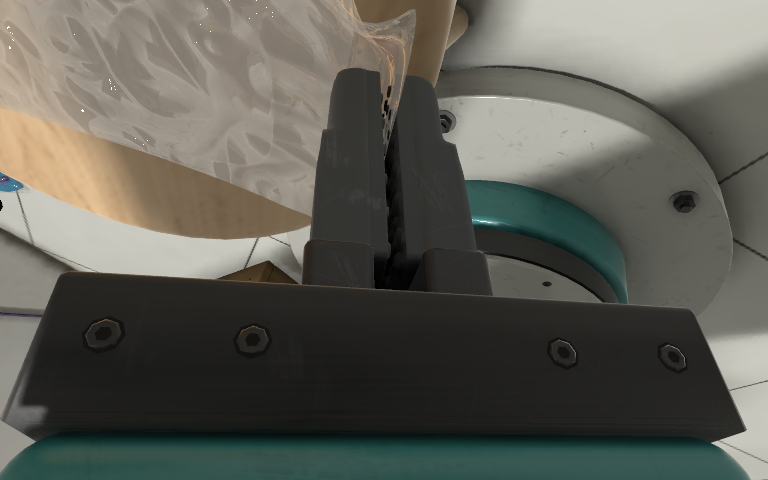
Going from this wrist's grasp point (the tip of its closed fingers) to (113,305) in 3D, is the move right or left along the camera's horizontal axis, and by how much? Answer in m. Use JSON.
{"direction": "left", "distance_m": 0.032}

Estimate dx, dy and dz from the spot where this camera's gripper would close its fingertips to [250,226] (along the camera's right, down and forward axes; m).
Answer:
(-0.057, 0.023, 0.089)

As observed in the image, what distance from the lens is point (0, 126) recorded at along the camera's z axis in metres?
0.204

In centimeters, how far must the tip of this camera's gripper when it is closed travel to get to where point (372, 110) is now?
2.4

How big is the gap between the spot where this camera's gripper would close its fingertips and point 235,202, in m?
0.100

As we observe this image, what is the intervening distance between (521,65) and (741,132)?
0.214 m

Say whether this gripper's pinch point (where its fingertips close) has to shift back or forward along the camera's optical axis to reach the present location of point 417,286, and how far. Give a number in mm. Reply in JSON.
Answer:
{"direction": "back", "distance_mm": 43}

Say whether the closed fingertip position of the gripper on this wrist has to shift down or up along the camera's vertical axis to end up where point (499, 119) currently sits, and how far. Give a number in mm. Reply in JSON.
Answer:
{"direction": "up", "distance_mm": 82}

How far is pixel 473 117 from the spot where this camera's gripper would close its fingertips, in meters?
0.342

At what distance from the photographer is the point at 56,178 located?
0.223m

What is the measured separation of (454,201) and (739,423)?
0.055 metres

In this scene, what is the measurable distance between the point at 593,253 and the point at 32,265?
1.042 meters

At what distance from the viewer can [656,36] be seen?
0.401m

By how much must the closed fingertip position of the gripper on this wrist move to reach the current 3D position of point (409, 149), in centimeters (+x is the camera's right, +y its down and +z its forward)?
(0.8, 1.0, -2.9)

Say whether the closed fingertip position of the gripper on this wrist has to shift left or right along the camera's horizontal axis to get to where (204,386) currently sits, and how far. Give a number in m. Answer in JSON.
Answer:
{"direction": "left", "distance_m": 0.019}

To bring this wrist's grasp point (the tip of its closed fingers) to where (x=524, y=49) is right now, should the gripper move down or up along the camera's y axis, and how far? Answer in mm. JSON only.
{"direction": "up", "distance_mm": 143}

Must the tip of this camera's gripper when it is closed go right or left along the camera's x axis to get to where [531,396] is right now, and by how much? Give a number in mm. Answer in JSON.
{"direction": "right", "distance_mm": 22}

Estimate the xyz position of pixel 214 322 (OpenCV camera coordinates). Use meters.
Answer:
(-0.022, 0.011, 0.063)

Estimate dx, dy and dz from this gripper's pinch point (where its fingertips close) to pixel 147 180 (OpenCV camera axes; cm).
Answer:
(-10.0, 0.3, 8.2)

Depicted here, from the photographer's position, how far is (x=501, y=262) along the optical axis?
1.489ft
